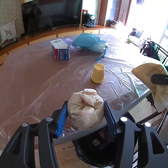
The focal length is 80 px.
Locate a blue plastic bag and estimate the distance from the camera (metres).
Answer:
[89, 42], 0.251 metres

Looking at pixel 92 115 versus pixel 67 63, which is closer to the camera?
pixel 92 115

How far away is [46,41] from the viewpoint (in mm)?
356

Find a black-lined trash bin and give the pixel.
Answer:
(93,155)

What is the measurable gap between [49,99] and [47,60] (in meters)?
0.15

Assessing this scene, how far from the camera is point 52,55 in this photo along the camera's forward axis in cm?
27.6

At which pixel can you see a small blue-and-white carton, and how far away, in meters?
(60, 49), 0.233 meters

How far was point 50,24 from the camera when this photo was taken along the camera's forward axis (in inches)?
52.06

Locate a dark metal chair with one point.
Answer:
(160, 53)

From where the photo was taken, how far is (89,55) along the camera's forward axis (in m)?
0.28

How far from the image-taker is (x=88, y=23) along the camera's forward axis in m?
1.66

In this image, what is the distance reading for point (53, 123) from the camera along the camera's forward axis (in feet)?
0.23

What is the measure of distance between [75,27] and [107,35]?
1.56 m

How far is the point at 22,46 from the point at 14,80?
4.791 feet

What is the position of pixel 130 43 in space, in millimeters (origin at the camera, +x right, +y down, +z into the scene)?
(1568, -1377, 2316)

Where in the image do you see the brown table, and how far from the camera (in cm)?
(31, 78), 20.0 cm

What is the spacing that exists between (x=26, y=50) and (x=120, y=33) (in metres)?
2.73

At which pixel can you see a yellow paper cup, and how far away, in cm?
(98, 73), 18.6 cm

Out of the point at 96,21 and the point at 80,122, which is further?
the point at 96,21

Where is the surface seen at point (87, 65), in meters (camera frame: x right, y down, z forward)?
(0.011, -0.055, 0.248)

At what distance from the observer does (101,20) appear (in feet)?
6.51

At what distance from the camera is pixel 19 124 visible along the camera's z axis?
4.66 inches

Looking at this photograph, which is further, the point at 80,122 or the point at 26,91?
the point at 26,91
